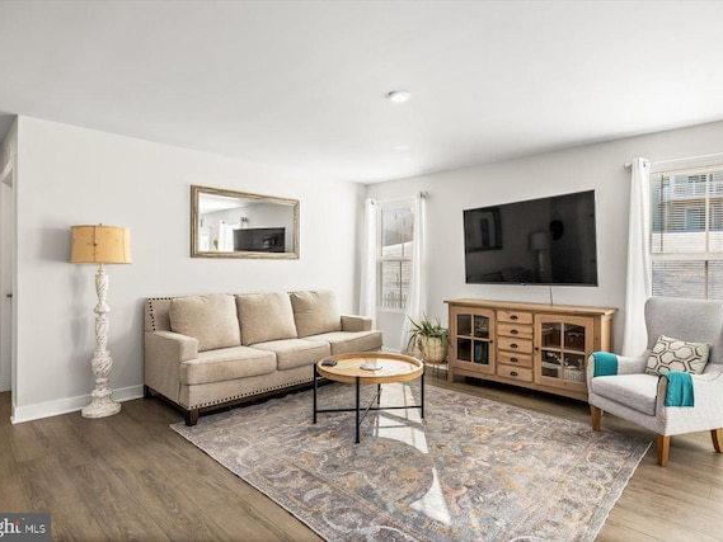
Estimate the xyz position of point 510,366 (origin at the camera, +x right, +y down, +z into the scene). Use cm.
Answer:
(145, 93, 410)

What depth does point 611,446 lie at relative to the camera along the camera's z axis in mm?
2866

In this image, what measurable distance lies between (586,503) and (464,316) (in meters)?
2.44

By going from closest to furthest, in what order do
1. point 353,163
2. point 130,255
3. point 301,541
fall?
point 301,541 → point 130,255 → point 353,163

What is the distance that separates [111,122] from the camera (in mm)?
3534

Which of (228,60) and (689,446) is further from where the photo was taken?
(689,446)

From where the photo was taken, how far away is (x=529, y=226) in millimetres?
4225

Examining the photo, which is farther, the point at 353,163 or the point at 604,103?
the point at 353,163

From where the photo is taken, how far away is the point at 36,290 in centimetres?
348

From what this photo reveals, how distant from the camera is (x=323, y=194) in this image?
5625mm

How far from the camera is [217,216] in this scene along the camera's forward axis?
15.0 ft

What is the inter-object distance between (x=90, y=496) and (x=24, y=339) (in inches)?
71.5

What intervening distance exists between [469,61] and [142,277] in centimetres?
337

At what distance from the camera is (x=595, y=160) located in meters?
4.01

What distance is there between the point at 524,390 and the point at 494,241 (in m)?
1.56

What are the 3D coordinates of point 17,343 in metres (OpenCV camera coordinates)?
(-2.72, 0.57, 3.41)

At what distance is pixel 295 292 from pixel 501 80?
3.24m

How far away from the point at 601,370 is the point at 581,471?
95 centimetres

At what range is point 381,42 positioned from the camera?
2242 mm

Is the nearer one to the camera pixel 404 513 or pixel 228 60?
pixel 404 513

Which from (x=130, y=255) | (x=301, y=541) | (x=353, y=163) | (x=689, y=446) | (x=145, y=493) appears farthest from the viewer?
(x=353, y=163)

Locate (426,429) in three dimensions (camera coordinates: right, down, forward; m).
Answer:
(0.49, 1.19, 3.16)

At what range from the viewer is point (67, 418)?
3.48 meters
